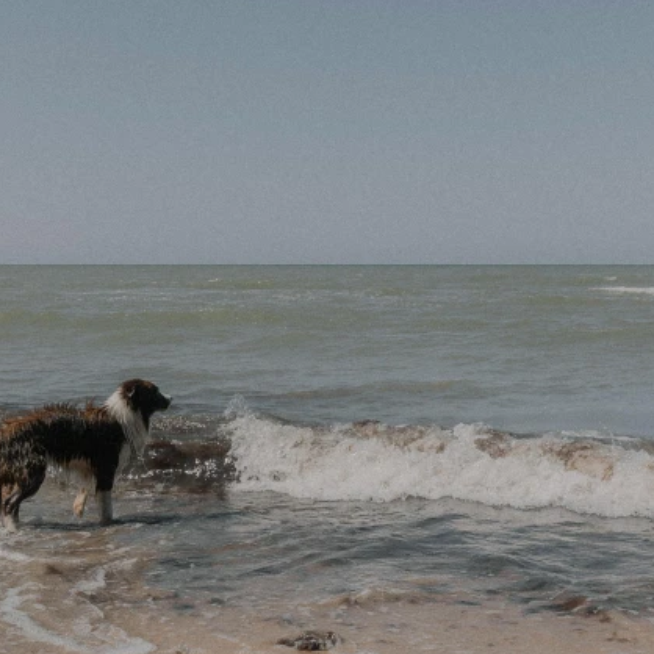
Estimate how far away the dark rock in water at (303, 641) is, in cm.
500.0
